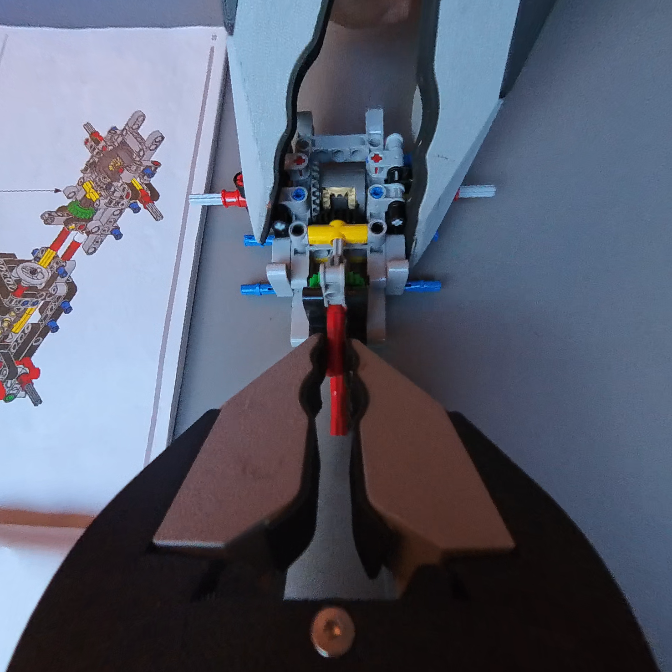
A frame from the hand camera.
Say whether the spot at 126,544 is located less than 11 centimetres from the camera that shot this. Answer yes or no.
Yes
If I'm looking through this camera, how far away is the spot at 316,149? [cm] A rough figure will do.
17
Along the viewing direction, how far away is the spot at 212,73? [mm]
213
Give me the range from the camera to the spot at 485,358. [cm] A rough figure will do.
16
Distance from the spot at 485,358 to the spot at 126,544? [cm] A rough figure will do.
14
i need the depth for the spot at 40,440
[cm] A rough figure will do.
15
